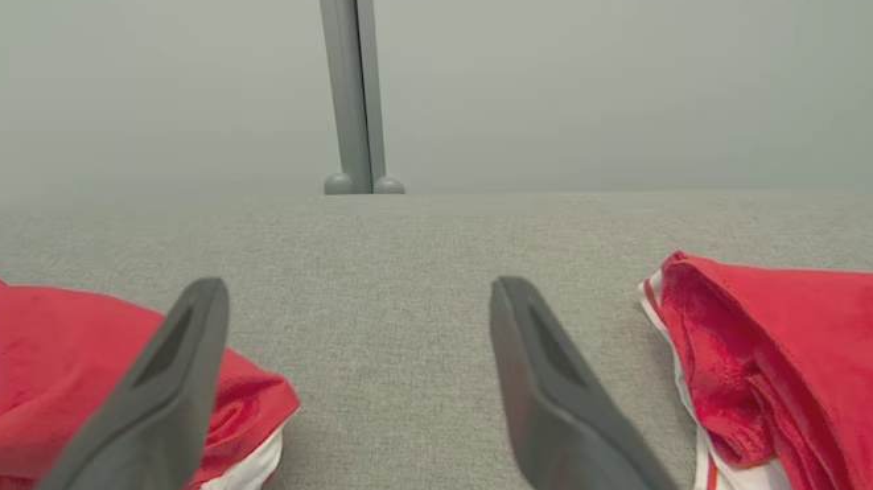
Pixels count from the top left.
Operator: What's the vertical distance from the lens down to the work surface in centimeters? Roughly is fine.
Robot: 23 centimetres
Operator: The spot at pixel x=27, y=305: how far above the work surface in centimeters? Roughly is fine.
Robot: 7 centimetres
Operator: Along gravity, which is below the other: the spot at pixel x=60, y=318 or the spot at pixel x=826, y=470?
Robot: the spot at pixel x=826, y=470
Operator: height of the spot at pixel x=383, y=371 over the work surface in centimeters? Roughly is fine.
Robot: 0 centimetres
